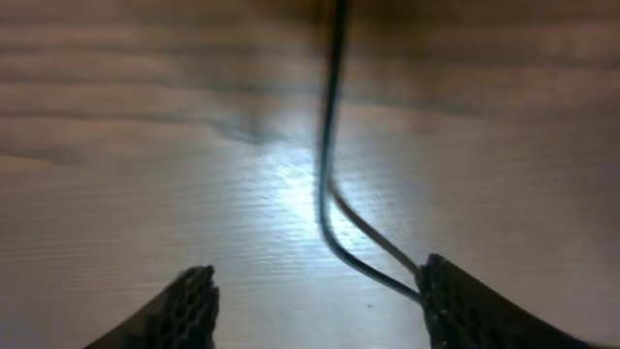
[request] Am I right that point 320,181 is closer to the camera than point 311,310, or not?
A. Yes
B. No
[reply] A. Yes
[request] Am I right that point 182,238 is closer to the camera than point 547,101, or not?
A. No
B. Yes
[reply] A. No
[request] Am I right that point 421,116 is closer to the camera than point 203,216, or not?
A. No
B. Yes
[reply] B. Yes
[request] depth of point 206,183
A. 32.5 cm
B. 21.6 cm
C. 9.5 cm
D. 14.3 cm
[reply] D. 14.3 cm
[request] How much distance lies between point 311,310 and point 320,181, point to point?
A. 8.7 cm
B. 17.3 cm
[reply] A. 8.7 cm
